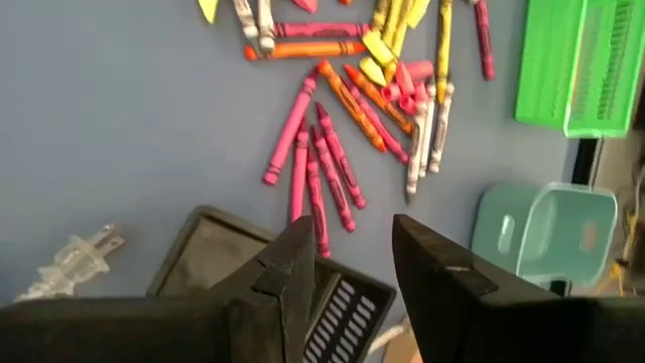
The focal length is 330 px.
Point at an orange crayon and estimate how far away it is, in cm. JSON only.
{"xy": [326, 70], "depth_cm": 23.0}
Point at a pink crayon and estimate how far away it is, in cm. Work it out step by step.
Location: (333, 139)
Edges: (316, 102), (361, 207)
Apparent size = sqrt((361 - 316)**2 + (207 - 102)**2) = 114 px
Actual size ~ 9.1 cm
Distance from the camera = focal length * actual size / apparent size = 330 * 9.1 / 114 = 26.3 cm
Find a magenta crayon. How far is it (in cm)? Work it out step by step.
Location: (289, 129)
Edges: (268, 183), (315, 68)
Apparent size = sqrt((315 - 268)**2 + (183 - 68)**2) = 124 px
Actual size ~ 8.8 cm
Distance from the camera = focal length * actual size / apparent size = 330 * 8.8 / 124 = 23.4 cm
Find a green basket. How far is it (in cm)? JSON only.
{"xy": [601, 29], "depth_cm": 34.3}
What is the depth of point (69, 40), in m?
0.173
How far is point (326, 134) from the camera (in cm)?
24.6
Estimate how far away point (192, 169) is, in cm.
21.1
